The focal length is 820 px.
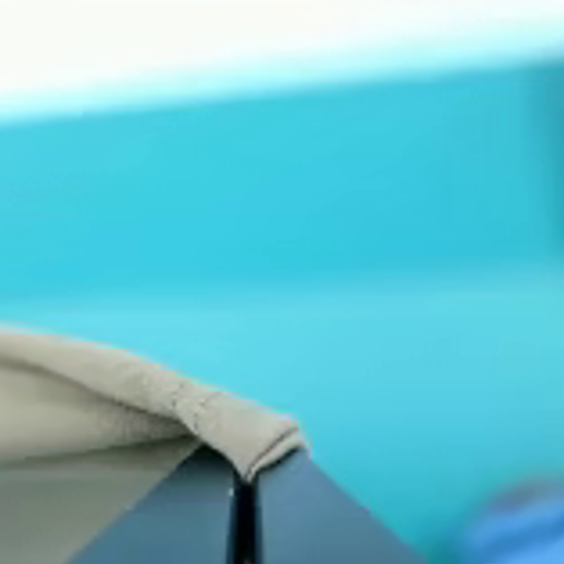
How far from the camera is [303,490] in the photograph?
0.426 feet

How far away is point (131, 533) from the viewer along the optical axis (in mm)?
113

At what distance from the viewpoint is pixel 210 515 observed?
0.121 metres

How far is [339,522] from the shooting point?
117mm

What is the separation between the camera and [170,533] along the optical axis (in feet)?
0.370

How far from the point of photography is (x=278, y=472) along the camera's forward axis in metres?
0.138
